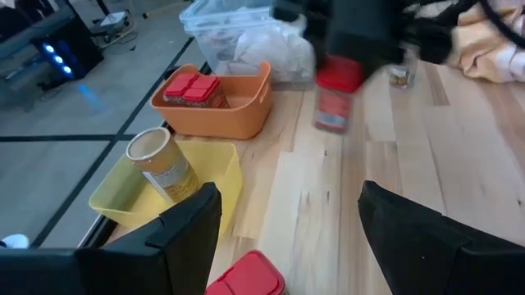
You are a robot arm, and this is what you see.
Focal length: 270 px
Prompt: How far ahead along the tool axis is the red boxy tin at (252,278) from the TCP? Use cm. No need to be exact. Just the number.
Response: 8

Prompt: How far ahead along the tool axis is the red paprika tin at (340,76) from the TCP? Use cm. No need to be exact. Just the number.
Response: 23

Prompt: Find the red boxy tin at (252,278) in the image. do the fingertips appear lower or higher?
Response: higher

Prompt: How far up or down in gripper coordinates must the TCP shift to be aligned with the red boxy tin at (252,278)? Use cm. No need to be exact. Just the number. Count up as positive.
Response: -13

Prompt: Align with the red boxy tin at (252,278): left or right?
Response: left

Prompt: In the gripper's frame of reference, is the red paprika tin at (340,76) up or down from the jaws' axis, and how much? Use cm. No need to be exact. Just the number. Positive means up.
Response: 3

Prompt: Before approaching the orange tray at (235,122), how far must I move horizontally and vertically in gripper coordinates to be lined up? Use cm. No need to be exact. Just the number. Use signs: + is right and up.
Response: [-6, -5]

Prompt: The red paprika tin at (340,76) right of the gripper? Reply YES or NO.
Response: YES

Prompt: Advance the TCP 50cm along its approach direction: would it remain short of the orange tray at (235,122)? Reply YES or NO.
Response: NO

